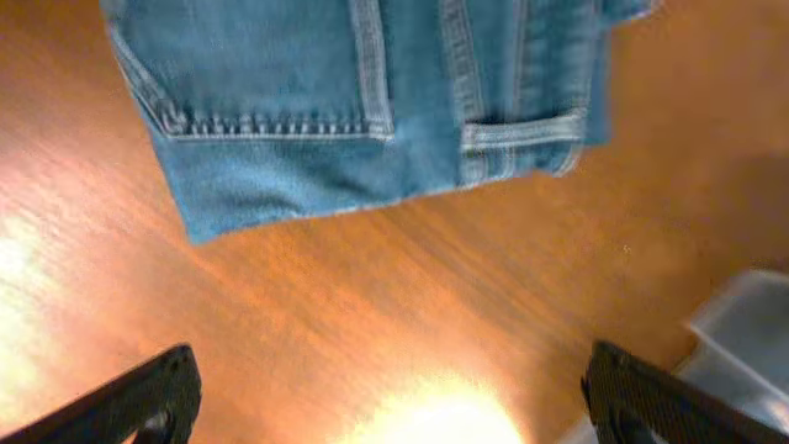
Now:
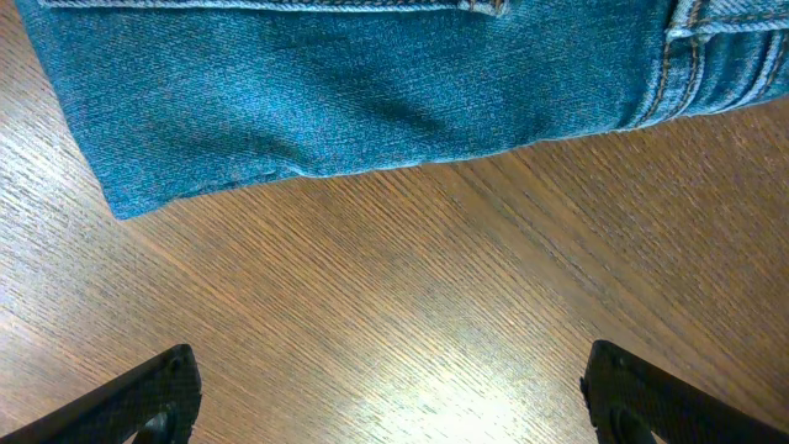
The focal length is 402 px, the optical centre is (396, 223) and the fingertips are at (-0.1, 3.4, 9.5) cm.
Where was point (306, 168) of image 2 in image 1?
[298, 212]
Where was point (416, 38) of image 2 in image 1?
[351, 149]
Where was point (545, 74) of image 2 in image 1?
[414, 164]
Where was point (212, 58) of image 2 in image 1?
[251, 161]
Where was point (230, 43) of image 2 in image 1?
[261, 154]
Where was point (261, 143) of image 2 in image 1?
[275, 201]
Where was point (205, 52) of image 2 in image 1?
[248, 158]
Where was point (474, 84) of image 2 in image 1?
[380, 169]
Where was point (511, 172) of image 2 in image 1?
[414, 212]
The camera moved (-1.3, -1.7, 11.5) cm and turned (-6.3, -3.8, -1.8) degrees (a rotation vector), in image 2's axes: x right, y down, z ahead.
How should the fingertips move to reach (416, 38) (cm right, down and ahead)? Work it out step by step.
In image 1: (351, 149)
Lens distortion: small
With the camera's turn undone = (351, 149) rotated by (6.3, 3.8, 1.8) degrees = (380, 102)
Parallax in y = 102 - 38 = 64 px
Pixels from centre = 102 - 223 = -121 px
Depth = (focal length * move down - pixels from centre * move ahead) / parallax = (402 * (-1.7) - (-121) * 11.5) / 64 = (-683.4 - (-1391.5)) / 64 = 708.1 / 64 = 11.1 cm
Right of the camera = (x - centre x) * depth / focal length = (416 - 396) * 11.1 / 402 = 0.6 cm
Down from the camera = (y - centre y) * depth / focal length = (38 - 223) * 11.1 / 402 = -5.1 cm
Offset = (right, down, depth) - fingertips = (0.6, -5.1, 11.1) - (-0.1, 3.4, 9.5) = (0.7, -8.5, 1.6) cm
Would closing now pinch that exact spot? no
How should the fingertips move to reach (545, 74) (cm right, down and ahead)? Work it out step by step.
In image 1: (414, 164)
Lens distortion: small
With the camera's turn undone = (414, 164) rotated by (6.3, 3.8, 1.8) degrees = (444, 119)
Parallax in x = 444 - 545 = -101 px
Pixels from centre = 444 - 396 = 48 px
Depth = (focal length * move right - pixels from centre * move ahead) / parallax = (402 * (-1.3) - 48 * 11.5) / (-101) = (-522.6 - 552) / (-101) = -1074.6 / (-101) = 10.6 cm
Right of the camera = (x - centre x) * depth / focal length = (545 - 396) * 10.6 / 402 = 3.9 cm
Down from the camera = (y - centre y) * depth / focal length = (74 - 223) * 10.6 / 402 = -3.9 cm
Offset = (right, down, depth) - fingertips = (3.9, -3.9, 10.6) - (-0.1, 3.4, 9.5) = (4.0, -7.3, 1.1) cm
Would closing now pinch that exact spot? no
